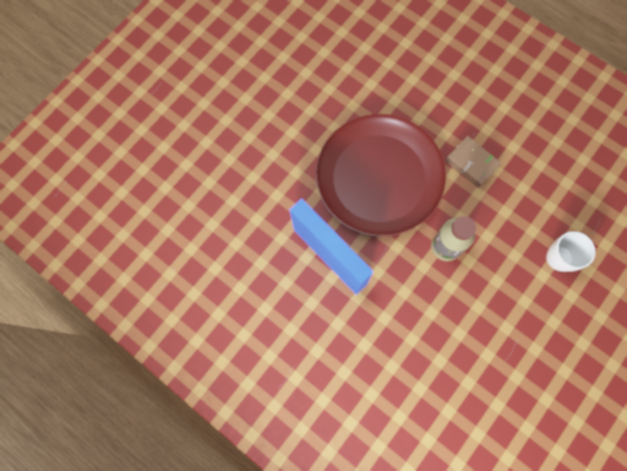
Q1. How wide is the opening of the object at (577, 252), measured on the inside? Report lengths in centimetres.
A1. roughly 4.9 cm

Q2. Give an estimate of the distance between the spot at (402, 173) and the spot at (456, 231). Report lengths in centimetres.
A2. roughly 16.8 cm

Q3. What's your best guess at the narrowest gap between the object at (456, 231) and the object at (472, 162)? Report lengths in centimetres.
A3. roughly 8.4 cm

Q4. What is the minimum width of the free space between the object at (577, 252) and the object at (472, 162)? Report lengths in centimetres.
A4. roughly 13.4 cm

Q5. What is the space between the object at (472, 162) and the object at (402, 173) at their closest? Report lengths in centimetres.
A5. roughly 1.1 cm

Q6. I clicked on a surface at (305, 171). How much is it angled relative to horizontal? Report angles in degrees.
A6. roughly 0°

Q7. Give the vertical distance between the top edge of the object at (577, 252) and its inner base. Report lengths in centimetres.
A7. roughly 5.3 cm

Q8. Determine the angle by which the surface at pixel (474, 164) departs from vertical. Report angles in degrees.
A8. roughly 90°

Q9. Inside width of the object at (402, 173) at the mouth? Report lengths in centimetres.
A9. roughly 19.6 cm

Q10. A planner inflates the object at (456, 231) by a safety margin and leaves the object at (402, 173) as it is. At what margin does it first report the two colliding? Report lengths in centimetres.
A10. roughly 2.5 cm

